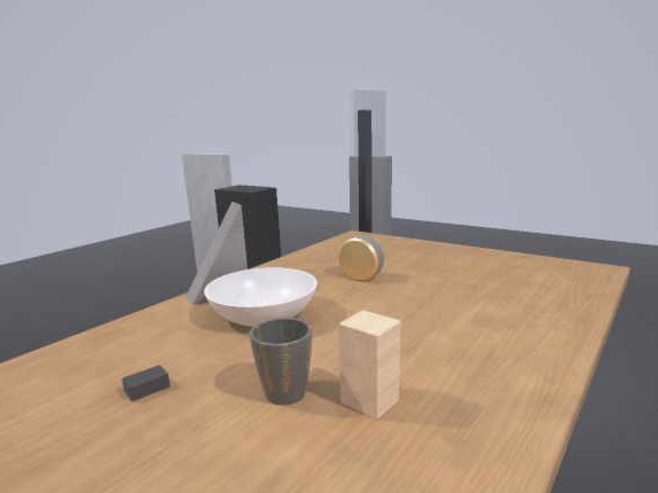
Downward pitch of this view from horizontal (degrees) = 15
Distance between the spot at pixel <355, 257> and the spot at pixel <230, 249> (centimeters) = 23.2
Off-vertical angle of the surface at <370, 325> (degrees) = 90
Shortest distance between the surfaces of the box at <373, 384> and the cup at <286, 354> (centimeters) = 3.2
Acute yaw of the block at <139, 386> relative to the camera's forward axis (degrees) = 51
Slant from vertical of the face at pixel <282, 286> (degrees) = 38
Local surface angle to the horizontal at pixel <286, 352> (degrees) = 86
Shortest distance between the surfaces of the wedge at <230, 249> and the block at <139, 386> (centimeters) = 23.8
